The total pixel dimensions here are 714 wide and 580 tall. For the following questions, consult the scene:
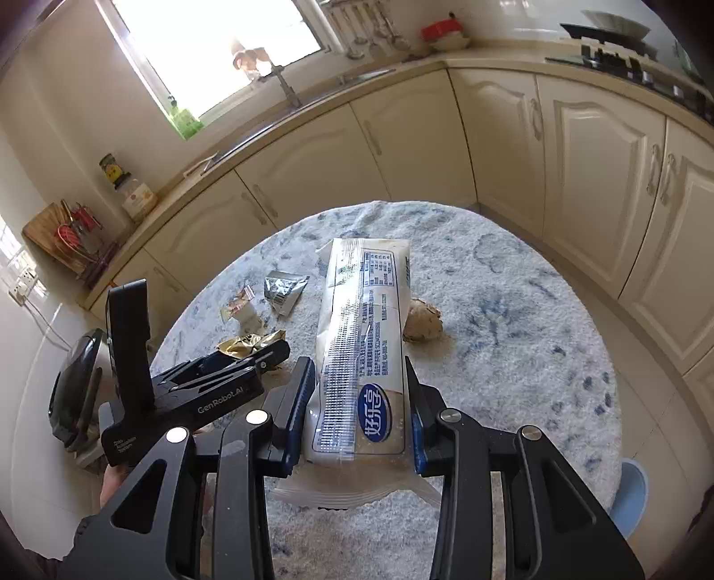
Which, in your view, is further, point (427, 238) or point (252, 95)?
point (252, 95)

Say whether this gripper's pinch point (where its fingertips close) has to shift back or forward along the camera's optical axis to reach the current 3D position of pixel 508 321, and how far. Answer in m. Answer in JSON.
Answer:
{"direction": "forward", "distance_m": 0.055}

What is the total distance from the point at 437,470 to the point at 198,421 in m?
0.152

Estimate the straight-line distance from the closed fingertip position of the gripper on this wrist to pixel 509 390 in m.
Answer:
0.112

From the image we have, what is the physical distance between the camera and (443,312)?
0.705ft

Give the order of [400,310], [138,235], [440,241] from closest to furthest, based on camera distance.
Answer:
[400,310] → [440,241] → [138,235]

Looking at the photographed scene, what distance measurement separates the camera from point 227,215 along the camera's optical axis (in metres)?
0.831

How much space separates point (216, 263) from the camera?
92.4 centimetres

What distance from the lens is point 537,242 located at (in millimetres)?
944

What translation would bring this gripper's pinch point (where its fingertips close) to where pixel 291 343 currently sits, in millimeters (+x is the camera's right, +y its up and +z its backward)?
(-59, -13, -133)

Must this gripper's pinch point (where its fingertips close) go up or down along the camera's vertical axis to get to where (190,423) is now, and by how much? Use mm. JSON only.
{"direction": "down", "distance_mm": 48}

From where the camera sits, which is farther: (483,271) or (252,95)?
(252,95)

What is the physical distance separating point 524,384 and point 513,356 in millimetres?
23

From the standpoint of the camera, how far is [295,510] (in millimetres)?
156

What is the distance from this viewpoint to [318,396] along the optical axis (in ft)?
0.309

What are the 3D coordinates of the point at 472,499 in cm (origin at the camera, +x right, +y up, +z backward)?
(2.8, -4.7, -4.5)

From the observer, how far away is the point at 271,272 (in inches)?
13.12

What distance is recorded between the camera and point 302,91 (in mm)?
1089

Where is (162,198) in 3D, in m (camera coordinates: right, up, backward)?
(-0.905, 0.456, -1.048)

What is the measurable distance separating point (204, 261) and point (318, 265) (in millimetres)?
762

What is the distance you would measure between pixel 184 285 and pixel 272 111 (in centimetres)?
90.0

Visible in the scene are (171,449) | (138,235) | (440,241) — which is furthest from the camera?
(138,235)

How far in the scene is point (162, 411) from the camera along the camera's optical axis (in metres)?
0.136

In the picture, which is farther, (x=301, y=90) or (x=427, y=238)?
(x=301, y=90)

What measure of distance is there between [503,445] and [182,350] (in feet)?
1.314

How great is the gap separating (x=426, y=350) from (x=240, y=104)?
137.4 cm

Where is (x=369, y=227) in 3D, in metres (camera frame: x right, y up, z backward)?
(0.023, 0.078, -0.324)
